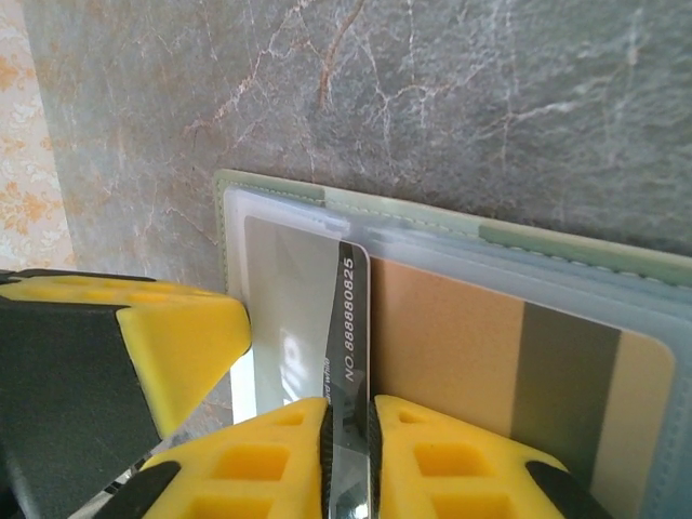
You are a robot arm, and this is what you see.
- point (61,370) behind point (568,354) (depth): 0.034 metres
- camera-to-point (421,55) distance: 0.075 metres
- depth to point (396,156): 0.085 metres
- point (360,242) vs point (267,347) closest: point (360,242)
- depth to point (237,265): 0.137 metres
